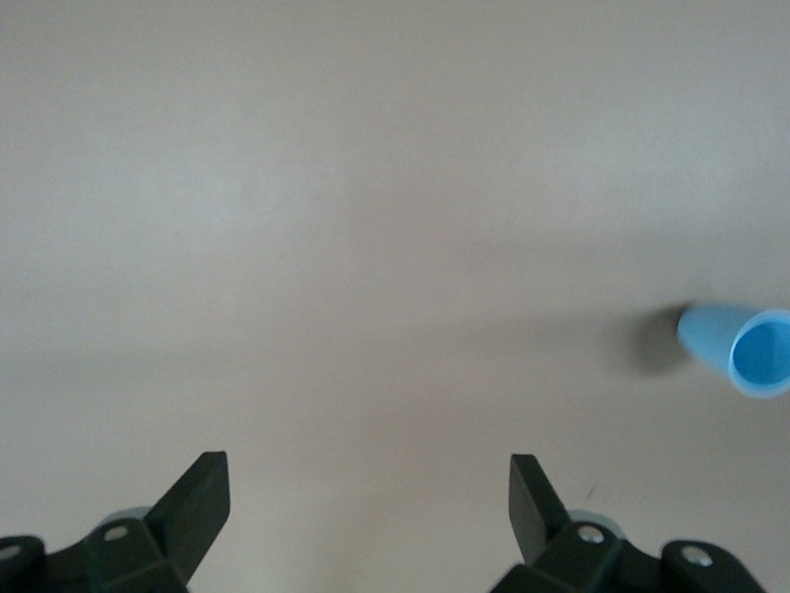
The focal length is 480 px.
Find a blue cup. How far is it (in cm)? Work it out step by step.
Pixel: (747, 351)
Opposite edges: (733, 307), (733, 384)
Size in pixels = 384 − 307 = 77 px
Real size ≈ 7.7 cm
Distance from the camera = focal length × real size / size in pixels = 480 × 7.7 / 77 = 48.0 cm
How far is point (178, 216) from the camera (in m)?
0.521
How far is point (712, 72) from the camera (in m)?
0.499
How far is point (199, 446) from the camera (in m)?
0.567
